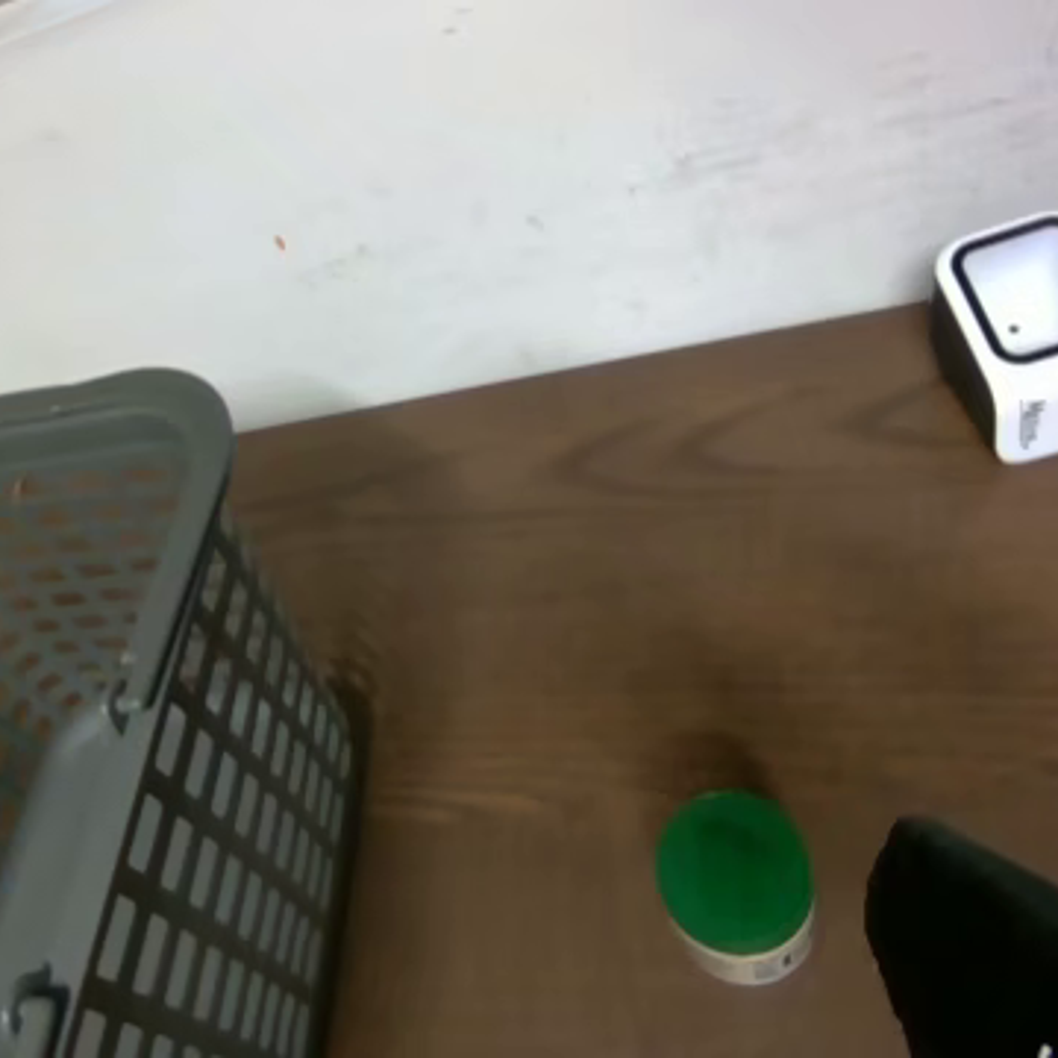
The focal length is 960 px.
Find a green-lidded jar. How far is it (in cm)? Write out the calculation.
Pixel: (733, 853)
Edges: (659, 887), (812, 887)
Span in the image = 812 − 659 = 153 px
True span ≈ 6.4 cm
Depth = focal length × true span ÷ span in the image = 960 × 6.4 ÷ 153 = 40.2 cm
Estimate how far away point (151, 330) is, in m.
0.748
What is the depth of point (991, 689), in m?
0.496
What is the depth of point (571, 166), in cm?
60.3
